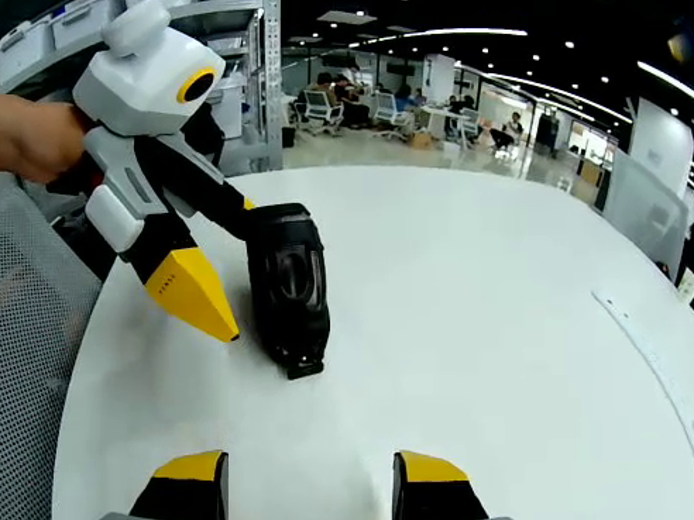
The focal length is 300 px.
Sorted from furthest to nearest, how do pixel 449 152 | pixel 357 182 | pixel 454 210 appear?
pixel 449 152 > pixel 357 182 > pixel 454 210

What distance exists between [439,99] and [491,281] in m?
5.552

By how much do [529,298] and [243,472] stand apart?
30.9 cm

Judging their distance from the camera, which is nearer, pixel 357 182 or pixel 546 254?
pixel 546 254

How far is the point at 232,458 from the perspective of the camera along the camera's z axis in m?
0.129

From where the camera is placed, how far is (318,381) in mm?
180

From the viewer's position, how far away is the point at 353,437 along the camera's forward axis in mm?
150

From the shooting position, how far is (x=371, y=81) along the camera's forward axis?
4780 mm

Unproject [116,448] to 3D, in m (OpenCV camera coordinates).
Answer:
(-0.140, 0.111, 0.114)

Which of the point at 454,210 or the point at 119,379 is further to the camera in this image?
the point at 454,210

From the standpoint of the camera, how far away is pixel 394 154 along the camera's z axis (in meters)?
3.846

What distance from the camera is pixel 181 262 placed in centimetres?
11.1

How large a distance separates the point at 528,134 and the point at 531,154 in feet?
1.266

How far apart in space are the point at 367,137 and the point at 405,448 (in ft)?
15.867

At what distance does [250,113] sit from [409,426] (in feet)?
5.054

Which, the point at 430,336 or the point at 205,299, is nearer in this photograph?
the point at 205,299

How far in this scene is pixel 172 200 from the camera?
0.631ft

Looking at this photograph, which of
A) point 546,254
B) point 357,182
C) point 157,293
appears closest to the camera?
point 157,293

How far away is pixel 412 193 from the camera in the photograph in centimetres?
48.6

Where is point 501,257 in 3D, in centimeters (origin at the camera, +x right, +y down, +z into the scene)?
(19.5, -1.0, 34.2)

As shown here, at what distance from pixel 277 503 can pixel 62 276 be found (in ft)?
0.953

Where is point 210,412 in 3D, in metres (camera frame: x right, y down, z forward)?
(-0.082, 0.092, 0.151)

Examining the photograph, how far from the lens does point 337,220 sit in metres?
0.373
